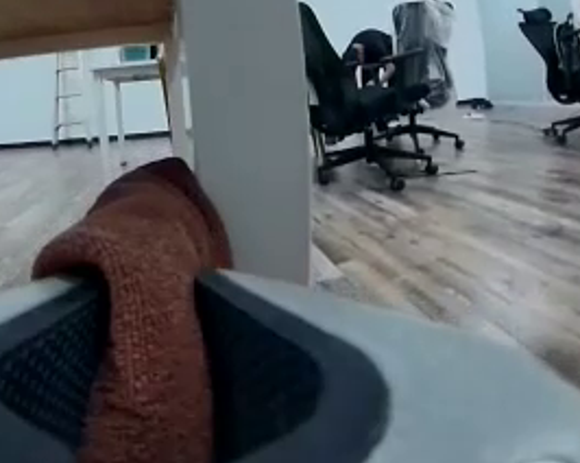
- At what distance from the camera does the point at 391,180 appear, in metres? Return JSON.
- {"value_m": 1.67}
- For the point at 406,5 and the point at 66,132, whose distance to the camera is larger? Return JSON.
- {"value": "point at 66,132"}
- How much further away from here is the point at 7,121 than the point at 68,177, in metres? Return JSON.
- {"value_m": 0.97}
